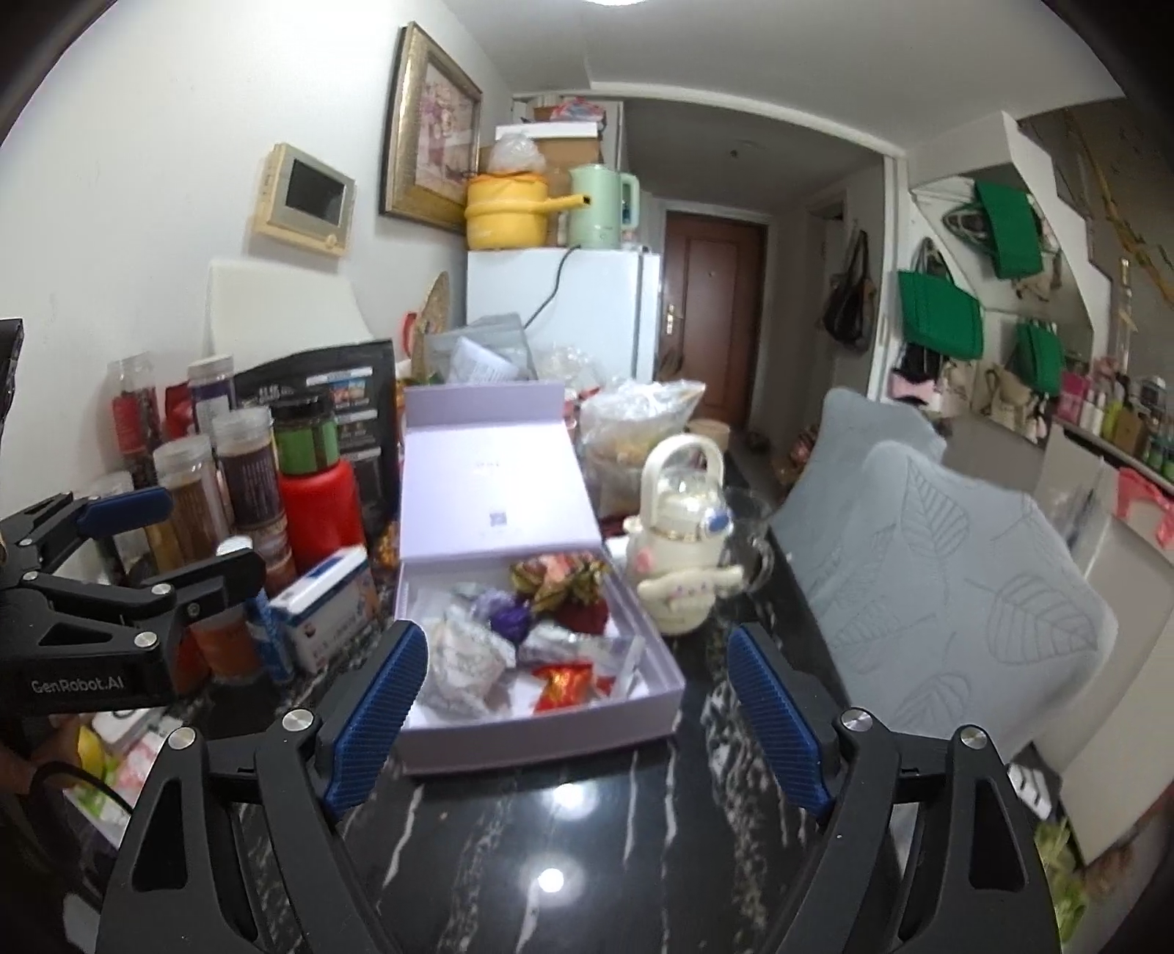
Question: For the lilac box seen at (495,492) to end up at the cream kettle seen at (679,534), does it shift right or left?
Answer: Right.

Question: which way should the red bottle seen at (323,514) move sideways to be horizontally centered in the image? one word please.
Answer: Right.

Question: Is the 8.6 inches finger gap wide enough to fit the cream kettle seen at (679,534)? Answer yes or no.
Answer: Yes.

